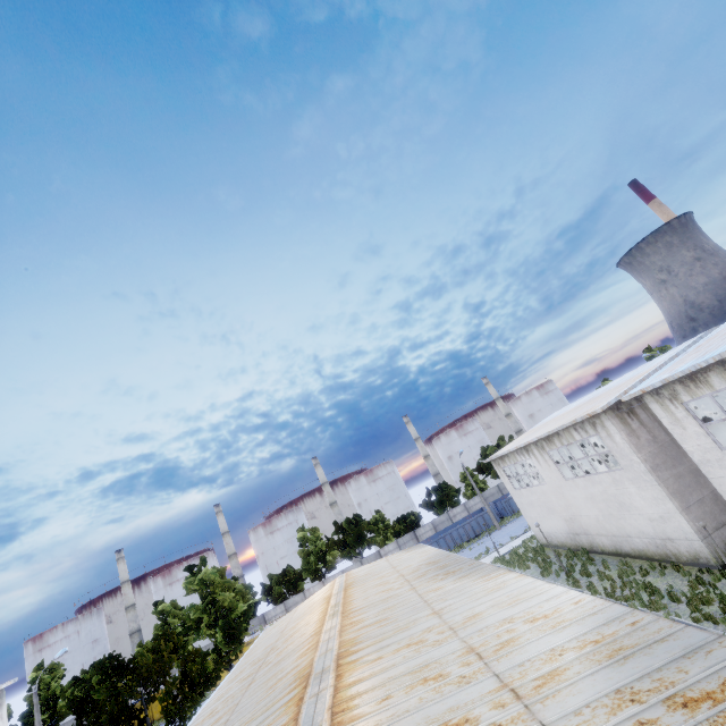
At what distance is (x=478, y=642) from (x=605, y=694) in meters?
3.49

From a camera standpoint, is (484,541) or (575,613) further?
(484,541)

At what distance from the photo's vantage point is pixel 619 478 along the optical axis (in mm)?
19266

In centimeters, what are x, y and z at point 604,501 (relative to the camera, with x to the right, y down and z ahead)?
(1408, 812, 2120)

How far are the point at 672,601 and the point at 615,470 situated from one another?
5980 mm

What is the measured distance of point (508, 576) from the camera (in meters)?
11.9

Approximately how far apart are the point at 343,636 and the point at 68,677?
94415 millimetres

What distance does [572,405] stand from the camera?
29.8 m

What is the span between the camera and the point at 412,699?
6.79 m

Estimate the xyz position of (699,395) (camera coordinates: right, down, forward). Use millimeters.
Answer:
(12747, 1225, 13758)

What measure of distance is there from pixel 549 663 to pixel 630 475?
52.7 ft

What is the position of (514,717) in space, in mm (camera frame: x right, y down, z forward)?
(2210, 5173, 5297)

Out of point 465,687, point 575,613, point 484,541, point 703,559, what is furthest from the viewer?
point 484,541

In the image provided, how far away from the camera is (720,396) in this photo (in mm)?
16016

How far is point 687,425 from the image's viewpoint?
48.1ft

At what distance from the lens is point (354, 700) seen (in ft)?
24.8

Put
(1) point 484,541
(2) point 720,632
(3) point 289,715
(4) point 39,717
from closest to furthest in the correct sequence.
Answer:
(3) point 289,715
(2) point 720,632
(4) point 39,717
(1) point 484,541

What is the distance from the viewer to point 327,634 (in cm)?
1327

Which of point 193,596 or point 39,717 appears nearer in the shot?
point 39,717

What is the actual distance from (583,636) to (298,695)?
7.07 metres

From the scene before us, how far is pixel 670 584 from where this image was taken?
16.3 metres

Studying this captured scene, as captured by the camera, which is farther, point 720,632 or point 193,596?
point 193,596

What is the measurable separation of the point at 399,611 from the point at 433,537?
138ft
